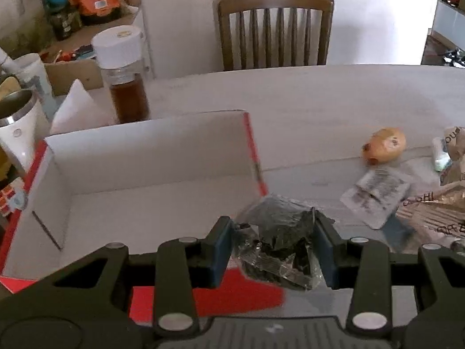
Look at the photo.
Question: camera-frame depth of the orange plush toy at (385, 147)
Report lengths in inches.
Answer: 18.2 inches

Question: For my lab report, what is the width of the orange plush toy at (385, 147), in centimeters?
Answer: 4.8 centimeters

